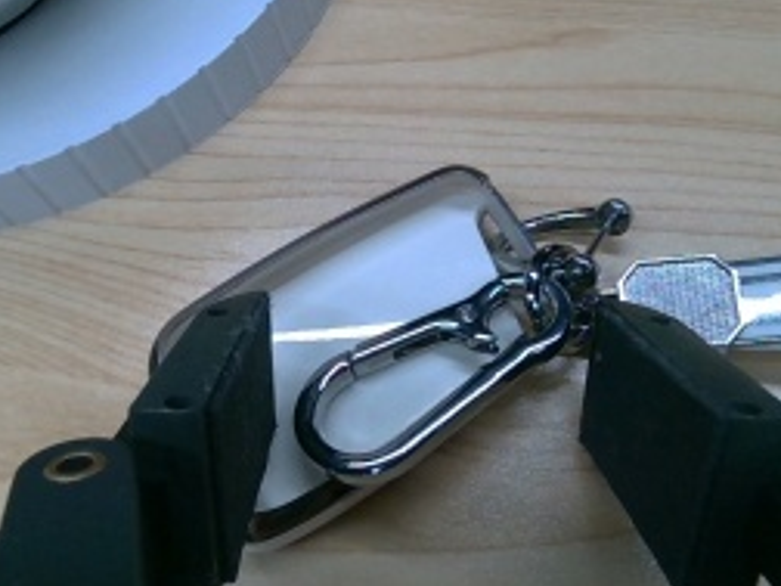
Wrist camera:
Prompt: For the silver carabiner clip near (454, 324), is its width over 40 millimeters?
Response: no

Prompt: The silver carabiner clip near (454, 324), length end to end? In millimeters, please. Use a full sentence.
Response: Physically, the silver carabiner clip near (454, 324) is about 40 millimeters in length.

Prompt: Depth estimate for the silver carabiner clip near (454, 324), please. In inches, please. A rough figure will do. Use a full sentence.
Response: The distance between the lens and the silver carabiner clip near (454, 324) is 4 inches.

